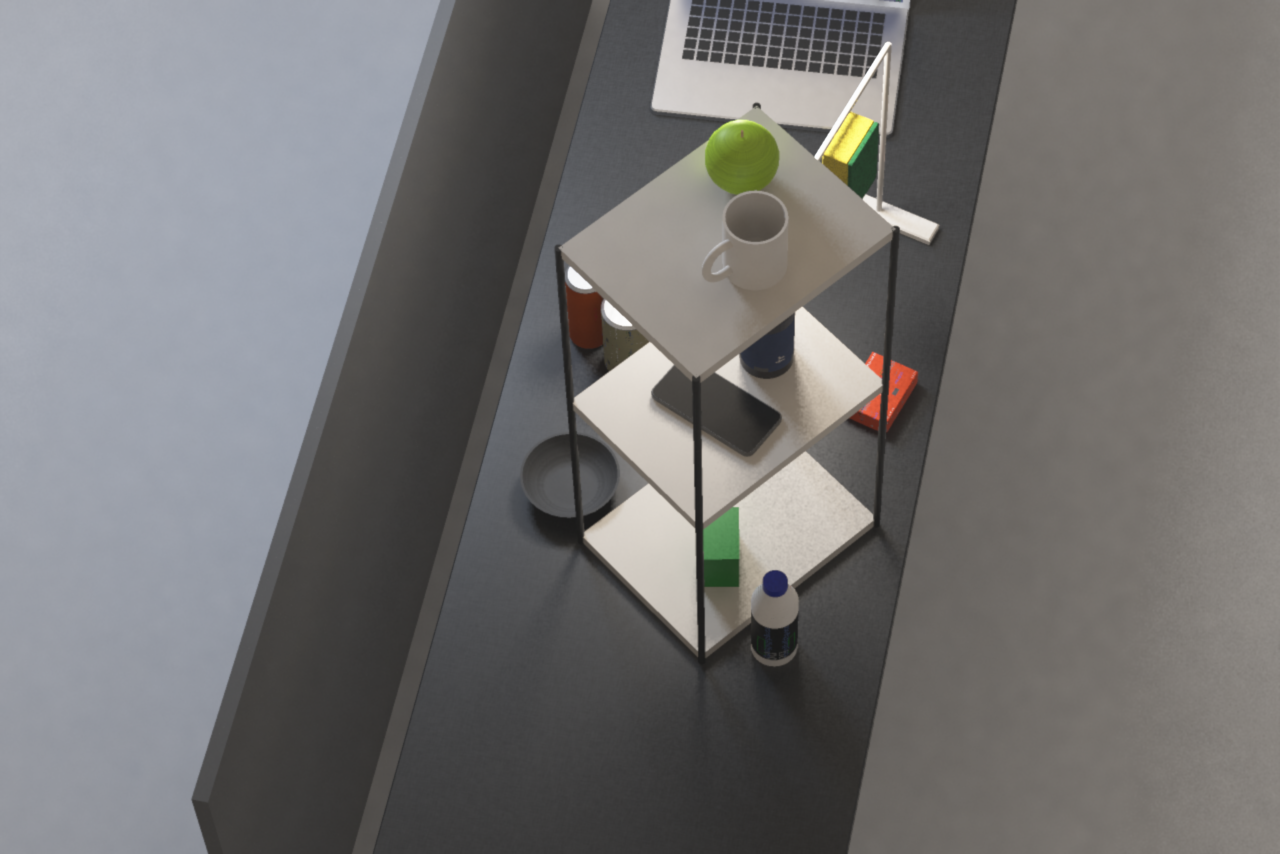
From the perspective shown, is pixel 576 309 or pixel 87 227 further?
pixel 87 227

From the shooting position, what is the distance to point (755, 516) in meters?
4.229

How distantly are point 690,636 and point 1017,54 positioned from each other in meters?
1.721

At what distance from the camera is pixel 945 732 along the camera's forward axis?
16.031 feet

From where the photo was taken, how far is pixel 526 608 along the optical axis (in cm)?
418.6

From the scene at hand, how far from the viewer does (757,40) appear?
4628 mm

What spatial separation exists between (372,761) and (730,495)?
113.9cm

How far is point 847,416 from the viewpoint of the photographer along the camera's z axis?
3952 mm

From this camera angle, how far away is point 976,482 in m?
5.106

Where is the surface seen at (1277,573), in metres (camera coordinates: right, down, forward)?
(0.931, 0.214, 5.011)

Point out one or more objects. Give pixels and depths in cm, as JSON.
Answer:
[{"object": "can", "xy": [583, 311], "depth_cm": 430.8}, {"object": "bottle", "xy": [774, 620], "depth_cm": 404.0}]

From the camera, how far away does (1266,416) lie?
16.911ft

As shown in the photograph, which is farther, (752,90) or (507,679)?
(752,90)

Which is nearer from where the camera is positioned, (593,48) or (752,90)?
(752,90)

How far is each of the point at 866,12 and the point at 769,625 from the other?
1008mm

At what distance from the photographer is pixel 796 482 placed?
425.3 centimetres

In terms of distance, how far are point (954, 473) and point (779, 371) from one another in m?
1.199

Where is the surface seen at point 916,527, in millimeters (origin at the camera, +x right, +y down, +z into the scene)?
(408, 148, 5067)
